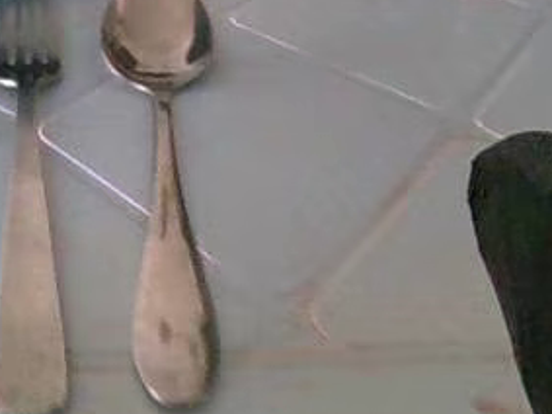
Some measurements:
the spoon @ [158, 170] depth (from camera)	208 mm.
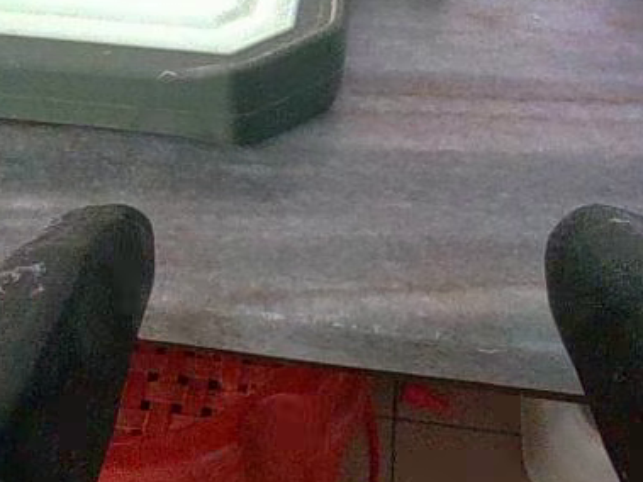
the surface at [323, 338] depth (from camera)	140 mm.
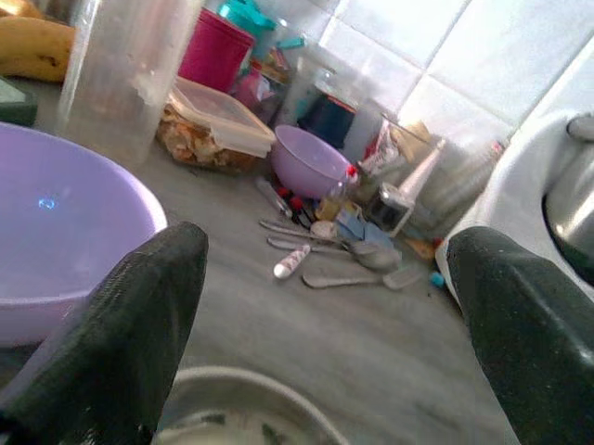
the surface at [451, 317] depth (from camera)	470 mm.
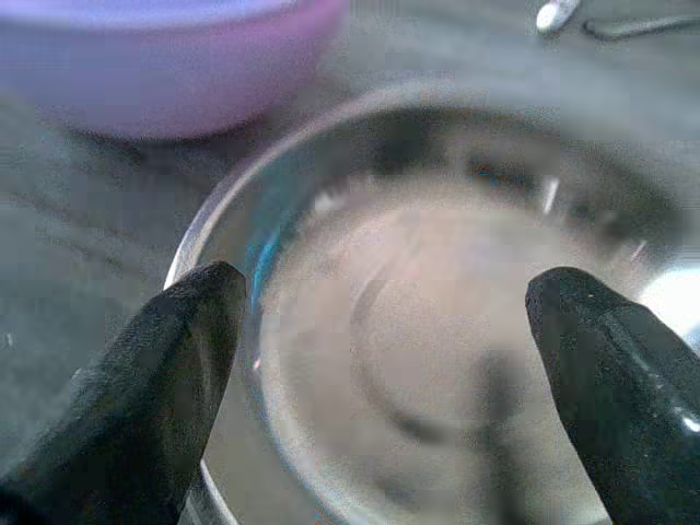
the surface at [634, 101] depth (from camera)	230 mm.
